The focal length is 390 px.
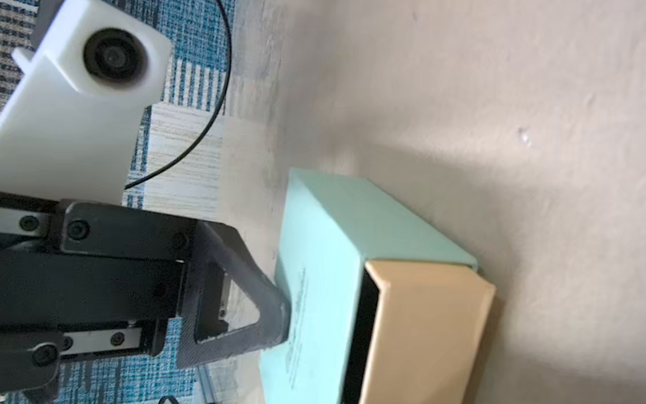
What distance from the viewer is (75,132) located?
0.646 feet

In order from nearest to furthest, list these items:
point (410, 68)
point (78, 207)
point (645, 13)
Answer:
point (645, 13) → point (410, 68) → point (78, 207)

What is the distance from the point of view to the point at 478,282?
95 millimetres

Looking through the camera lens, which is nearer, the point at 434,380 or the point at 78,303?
the point at 434,380

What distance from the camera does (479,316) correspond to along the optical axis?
0.096m

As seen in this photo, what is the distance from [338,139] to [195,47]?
1.965ft

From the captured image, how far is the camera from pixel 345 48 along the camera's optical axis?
0.225 m

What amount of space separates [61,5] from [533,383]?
0.219 m

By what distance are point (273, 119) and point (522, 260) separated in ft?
1.003

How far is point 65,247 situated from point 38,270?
0.039 feet

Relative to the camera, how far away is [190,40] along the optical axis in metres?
0.738

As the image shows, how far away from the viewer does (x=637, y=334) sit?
0.216 feet

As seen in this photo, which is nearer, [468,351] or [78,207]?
[468,351]

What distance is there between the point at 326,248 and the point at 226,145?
541 mm

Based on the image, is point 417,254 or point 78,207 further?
point 78,207

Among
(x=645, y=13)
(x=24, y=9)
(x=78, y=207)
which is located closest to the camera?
(x=645, y=13)

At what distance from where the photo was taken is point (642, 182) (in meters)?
0.068

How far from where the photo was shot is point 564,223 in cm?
8.3

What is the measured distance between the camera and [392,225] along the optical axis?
0.125m

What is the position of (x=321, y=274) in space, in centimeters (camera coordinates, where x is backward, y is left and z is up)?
(-13.0, -0.1, -2.2)

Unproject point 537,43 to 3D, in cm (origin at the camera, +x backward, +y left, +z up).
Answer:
(-9.7, -5.7, 3.9)

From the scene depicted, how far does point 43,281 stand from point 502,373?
18.2 centimetres

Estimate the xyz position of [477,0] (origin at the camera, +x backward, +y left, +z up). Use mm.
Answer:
(-122, -50, 60)
